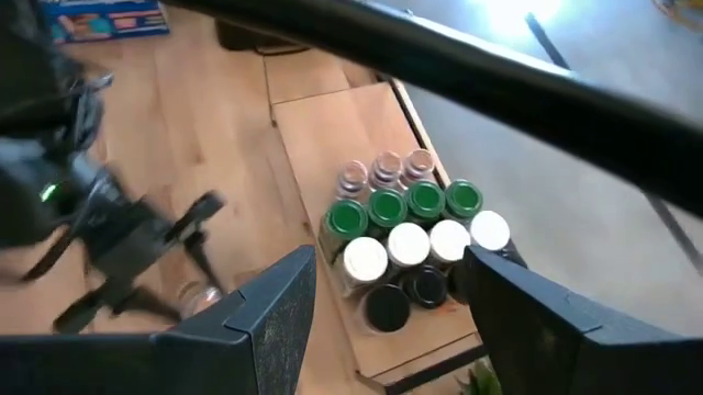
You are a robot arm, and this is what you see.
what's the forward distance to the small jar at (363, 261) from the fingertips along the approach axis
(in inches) 8.4
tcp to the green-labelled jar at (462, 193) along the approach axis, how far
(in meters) 0.285
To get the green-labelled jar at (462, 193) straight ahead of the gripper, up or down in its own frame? down
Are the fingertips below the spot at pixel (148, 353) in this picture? no
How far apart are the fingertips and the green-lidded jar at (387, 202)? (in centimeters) 27.6
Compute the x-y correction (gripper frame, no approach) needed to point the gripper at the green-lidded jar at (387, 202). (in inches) right by 0.8 / down by 3.3
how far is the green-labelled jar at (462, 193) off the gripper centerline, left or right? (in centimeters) right by 10.8
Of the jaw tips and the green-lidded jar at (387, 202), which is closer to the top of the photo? the green-lidded jar at (387, 202)
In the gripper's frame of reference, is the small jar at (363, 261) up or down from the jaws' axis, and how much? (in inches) down by 5.0
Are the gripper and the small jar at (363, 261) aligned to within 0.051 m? no
